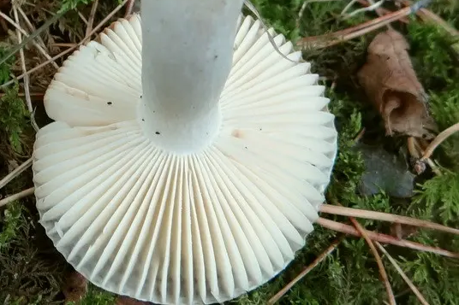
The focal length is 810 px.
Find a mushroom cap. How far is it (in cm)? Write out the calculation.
Location: (182, 194)
Edges: (36, 191), (334, 153)
Span in pixels = sqrt((334 - 36)^2 + (191 - 153)^2) = 300 px
Real span: about 6.0 cm
Depth = focal length * real span / span in pixels = 810 * 6.0 / 300 = 16.2 cm
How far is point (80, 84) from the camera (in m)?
0.17
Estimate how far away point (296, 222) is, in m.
0.16
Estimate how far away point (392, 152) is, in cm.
19.8
